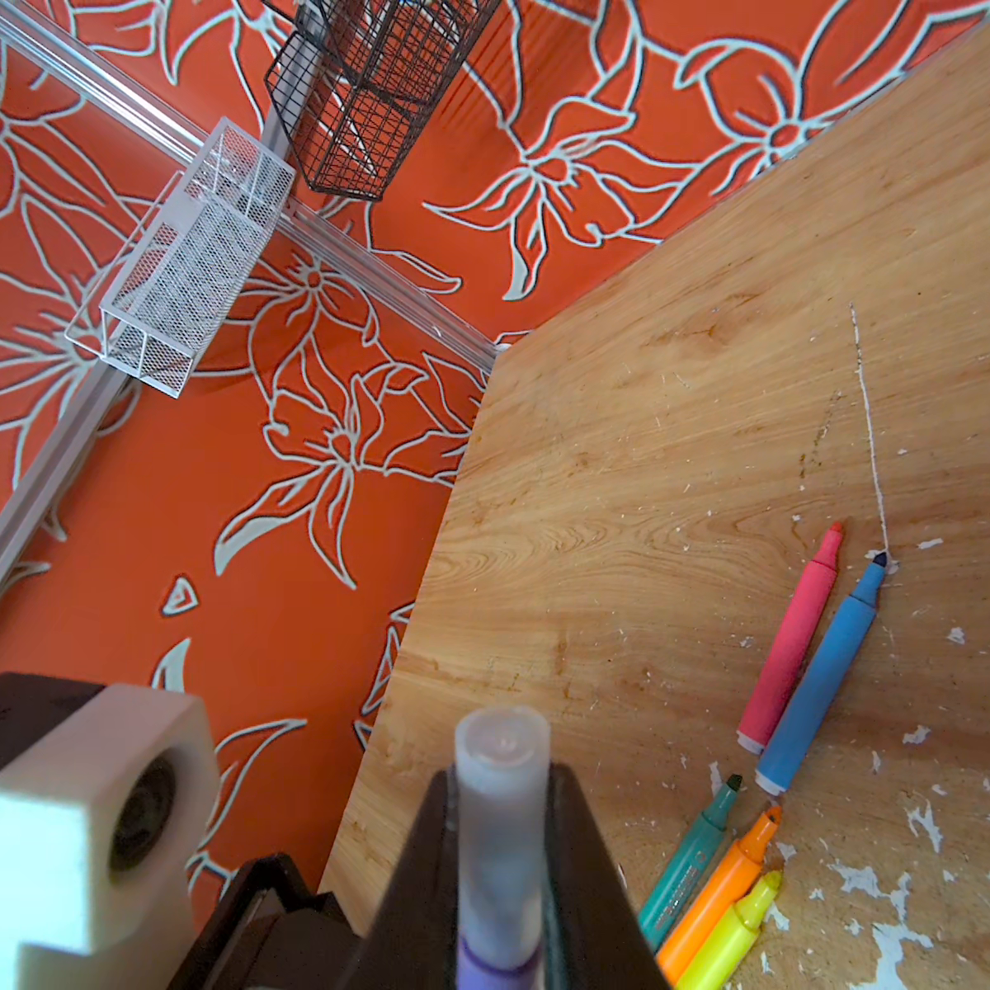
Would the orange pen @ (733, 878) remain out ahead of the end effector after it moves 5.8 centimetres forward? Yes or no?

Yes

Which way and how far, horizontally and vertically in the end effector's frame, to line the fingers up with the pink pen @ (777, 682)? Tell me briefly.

It's 14.6 centimetres right and 13.2 centimetres down.

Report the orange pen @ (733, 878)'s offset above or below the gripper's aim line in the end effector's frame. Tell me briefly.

Move the gripper 19.0 centimetres down.

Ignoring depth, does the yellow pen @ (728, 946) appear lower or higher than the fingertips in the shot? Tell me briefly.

The yellow pen @ (728, 946) is lower in the shot.

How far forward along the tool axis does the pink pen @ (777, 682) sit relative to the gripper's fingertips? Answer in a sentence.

The forward offset of the pink pen @ (777, 682) from the gripper's fingertips along the approach axis is 15.1 centimetres.

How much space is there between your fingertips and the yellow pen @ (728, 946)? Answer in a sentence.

The straight-line distance between the gripper tips and the yellow pen @ (728, 946) is 24.1 centimetres.

